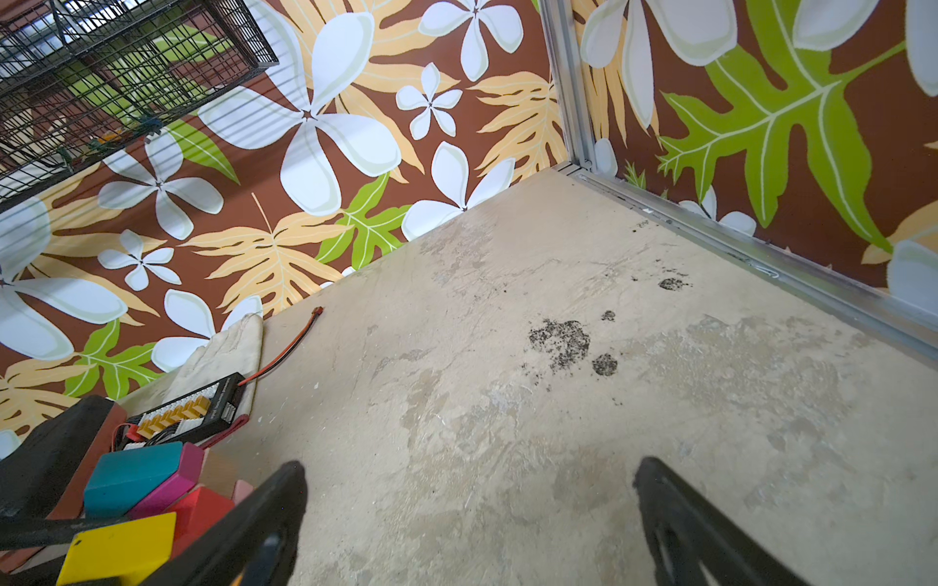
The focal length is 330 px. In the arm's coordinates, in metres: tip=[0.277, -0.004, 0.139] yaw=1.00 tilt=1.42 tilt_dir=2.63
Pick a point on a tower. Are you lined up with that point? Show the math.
Tower: at (152, 482)
Going straight down, the gripper lands: below the picture
Error right in the picture: about -0.235 m
Error up in the picture: about 0.059 m
Picture right, in the arm's axes = (cos(yaw), sin(yaw)) = (cos(1.00), sin(1.00)) = (0.540, 0.841)
Picture up, in the arm's axes = (-sin(yaw), cos(yaw)) = (-0.841, 0.540)
Move = error right * picture right + error up * picture up = -0.235 * (0.540, 0.841) + 0.059 * (-0.841, 0.540) = (-0.177, -0.166) m
Goal = tip + move = (0.277, -0.004) + (-0.177, -0.166) = (0.100, -0.170) m
Distance to move = sqrt((-0.177)^2 + (-0.166)^2) = 0.243 m
Lined up (within 0.02 m)? 0.243 >= 0.02, so no
